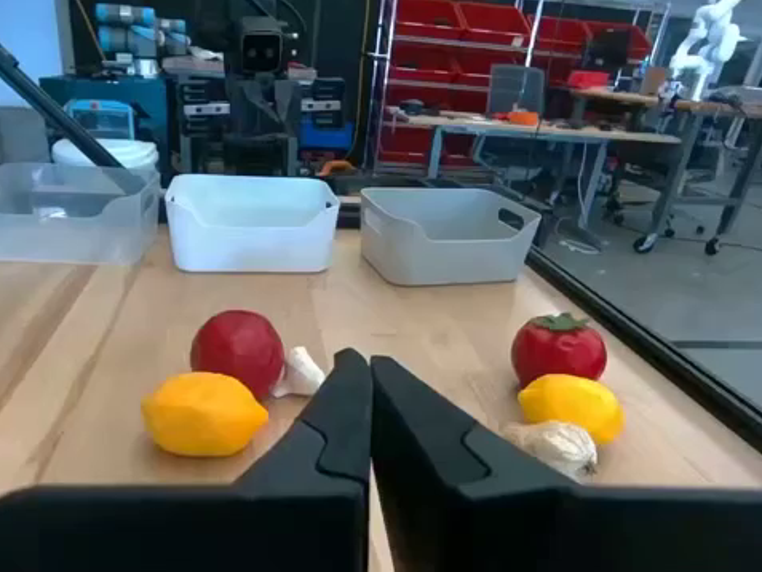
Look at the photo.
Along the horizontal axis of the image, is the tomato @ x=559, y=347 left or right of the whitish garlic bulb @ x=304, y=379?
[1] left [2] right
[2]
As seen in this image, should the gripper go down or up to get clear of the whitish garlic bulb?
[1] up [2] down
[1]
